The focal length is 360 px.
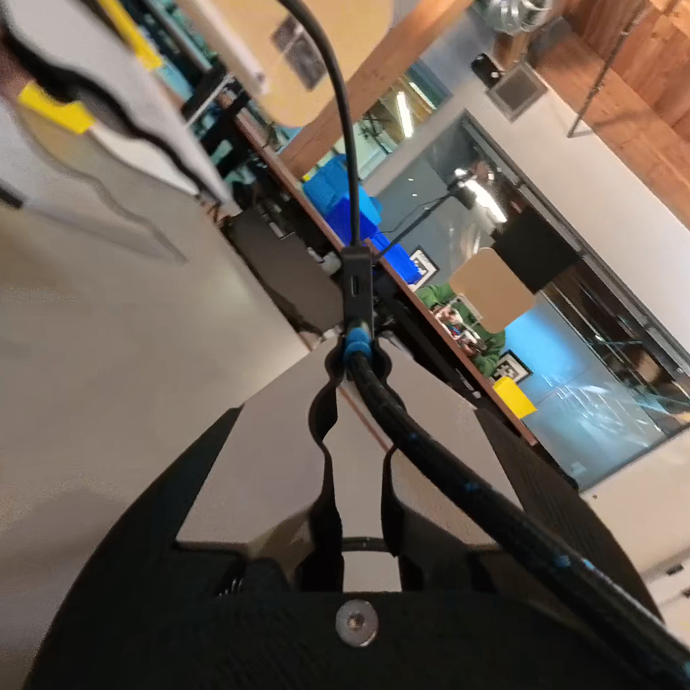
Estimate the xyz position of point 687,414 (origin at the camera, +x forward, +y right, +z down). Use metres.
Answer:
(3.179, 3.197, 0.660)

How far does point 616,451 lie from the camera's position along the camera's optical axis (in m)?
3.344

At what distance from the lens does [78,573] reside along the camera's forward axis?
0.123 metres

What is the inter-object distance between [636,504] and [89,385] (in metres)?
4.536

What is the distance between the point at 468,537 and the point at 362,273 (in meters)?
0.115

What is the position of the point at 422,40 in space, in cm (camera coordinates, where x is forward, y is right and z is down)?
(264.8, 55.2, -207.9)

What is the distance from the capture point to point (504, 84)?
3616 millimetres

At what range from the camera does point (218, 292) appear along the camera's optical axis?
37.6 cm

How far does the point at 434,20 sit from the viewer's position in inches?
101.07

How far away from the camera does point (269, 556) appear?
0.205ft

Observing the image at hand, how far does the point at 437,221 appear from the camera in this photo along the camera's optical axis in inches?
153.74

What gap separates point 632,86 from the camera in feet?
10.600

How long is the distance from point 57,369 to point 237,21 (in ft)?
1.550

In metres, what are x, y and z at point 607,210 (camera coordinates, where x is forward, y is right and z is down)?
(3.363, 2.457, -1.226)

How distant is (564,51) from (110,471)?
473.9 centimetres

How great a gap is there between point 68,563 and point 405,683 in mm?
135

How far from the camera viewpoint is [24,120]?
311mm

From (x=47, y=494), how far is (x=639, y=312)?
4.338 meters
